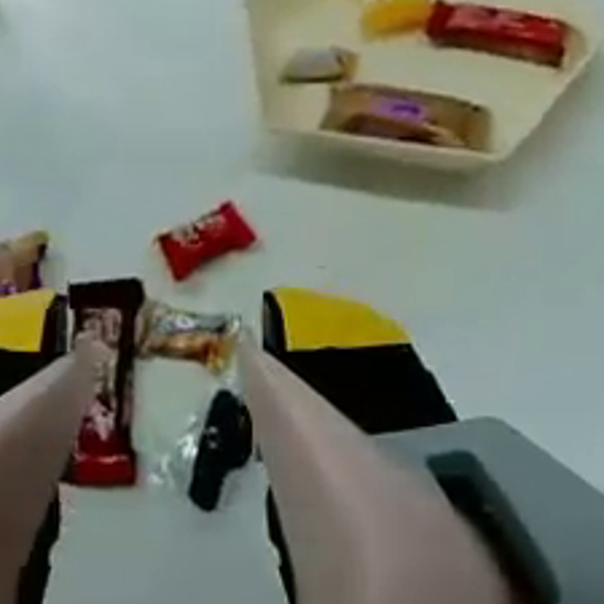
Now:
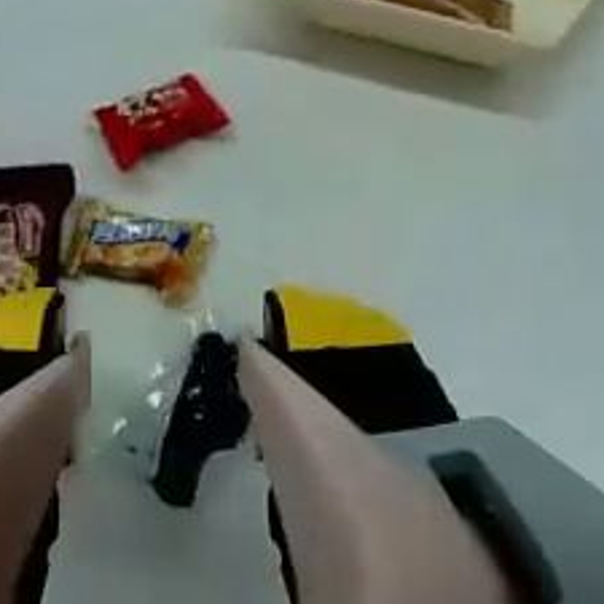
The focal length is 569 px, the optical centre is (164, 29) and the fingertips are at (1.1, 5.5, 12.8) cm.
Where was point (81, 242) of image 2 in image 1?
[149, 332]
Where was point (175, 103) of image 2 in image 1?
[215, 228]
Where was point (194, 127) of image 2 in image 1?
[232, 243]
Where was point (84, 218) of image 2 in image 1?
[151, 316]
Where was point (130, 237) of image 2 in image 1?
[184, 328]
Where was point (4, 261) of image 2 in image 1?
[94, 346]
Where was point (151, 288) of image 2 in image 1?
[198, 363]
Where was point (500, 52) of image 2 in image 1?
[472, 165]
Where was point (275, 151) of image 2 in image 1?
[295, 259]
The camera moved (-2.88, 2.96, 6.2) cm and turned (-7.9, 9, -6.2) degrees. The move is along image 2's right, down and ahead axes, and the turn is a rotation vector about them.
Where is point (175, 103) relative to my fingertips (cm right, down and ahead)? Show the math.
Match in image 1: (215, 228)
Lens distortion: small
With the camera's turn undone = (215, 228) rotated by (7.9, -9, 6.2) degrees = (108, 143)
Disparity in x = 108 - 175 = -67 px
Pixels from centre = 108 - 164 = -56 px
Depth = (focal length * move right - pixels from centre * move ahead) / disparity = (569 * (-2.88) - (-56) * 6.2) / (-67) = (-1638.72 - (-347.2)) / (-67) = -1291.52 / (-67) = 19.3 cm
Right of the camera = (x - centre x) * depth / focal length = (175 - 164) * 19.3 / 569 = 0.4 cm
Down from the camera = (y - centre y) * depth / focal length = (103 - 29) * 19.3 / 569 = 2.5 cm
From the fingertips = (right, down, depth) - fingertips = (0.4, 2.5, 19.3) - (1.1, 5.5, 12.8) = (-0.7, -3.0, 6.5) cm
Between the fingers? no
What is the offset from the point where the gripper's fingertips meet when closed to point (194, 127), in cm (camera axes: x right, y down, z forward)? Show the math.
Match in image 1: (232, 243)
Lens distortion: significant, but it mostly cancels in the depth
With the camera's turn undone = (232, 243) rotated by (7.9, -9, 6.2) degrees = (123, 158)
Disparity in x = 123 - 194 = -71 px
Pixels from centre = 123 - 164 = -41 px
Depth = (focal length * move right - pixels from centre * move ahead) / disparity = (569 * (-2.88) - (-41) * 6.2) / (-71) = (-1638.72 - (-254.2)) / (-71) = -1384.52 / (-71) = 19.5 cm
Right of the camera = (x - centre x) * depth / focal length = (194 - 164) * 19.5 / 569 = 1.0 cm
Down from the camera = (y - centre y) * depth / focal length = (127 - 29) * 19.5 / 569 = 3.4 cm
From the fingertips = (right, down, depth) - fingertips = (1.0, 3.4, 19.5) - (1.1, 5.5, 12.8) = (-0.1, -2.1, 6.7) cm
Between the fingers? no
